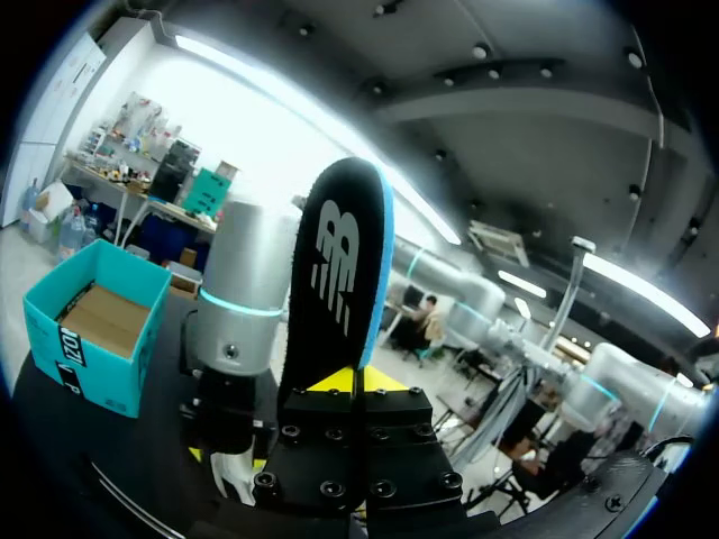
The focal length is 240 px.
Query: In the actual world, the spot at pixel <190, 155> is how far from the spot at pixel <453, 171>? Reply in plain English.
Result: The vector from the spot at pixel <190, 155> to the spot at pixel <453, 171> has a length of 3.92 m.
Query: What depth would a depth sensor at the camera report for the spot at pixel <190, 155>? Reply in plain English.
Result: Along the camera's viewing axis, the spot at pixel <190, 155> is 1.78 m out.
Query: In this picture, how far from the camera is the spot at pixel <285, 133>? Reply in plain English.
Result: The distance between the lens and the spot at pixel <285, 133> is 2.64 m.
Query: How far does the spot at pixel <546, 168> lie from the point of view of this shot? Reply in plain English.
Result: The camera depth at the spot at pixel <546, 168> is 2.11 m.
